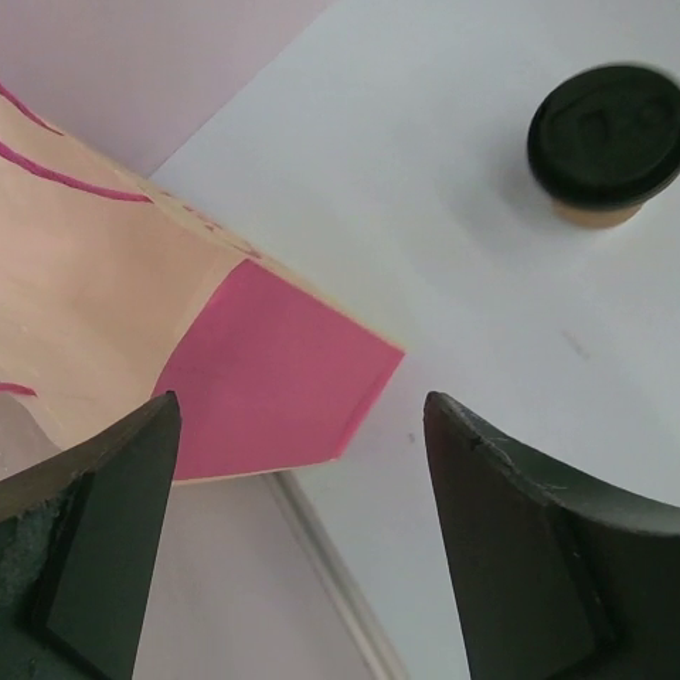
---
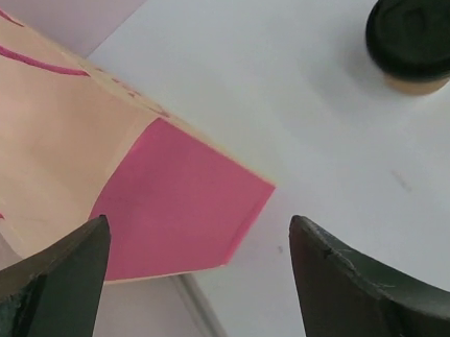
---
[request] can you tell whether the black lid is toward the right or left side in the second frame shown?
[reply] right
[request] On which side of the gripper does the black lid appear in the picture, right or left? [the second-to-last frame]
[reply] right
